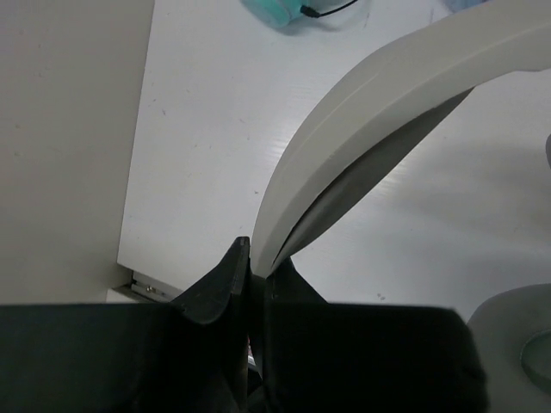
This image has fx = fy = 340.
Measured in 3D, the distance from the spot at pixel (538,227) to the spot at pixel (280,136) is 277 mm.
Measured from the camera, the spot at pixel (343,248) is 383 mm away.
The spot at pixel (27,116) lies at roughly 363 mm from the camera.
The spot at pixel (538,227) has a depth from the camera of 310 mm.
The camera is separated from the spot at pixel (516,331) by 154 mm.
In this photo, of the spot at pixel (479,13) and the spot at pixel (280,136), the one closer to the camera is the spot at pixel (479,13).
The estimated depth of the spot at pixel (126,201) from the camera is 510 mm.
The distance from the spot at pixel (343,248) to the spot at pixel (27,116) is 375 mm.
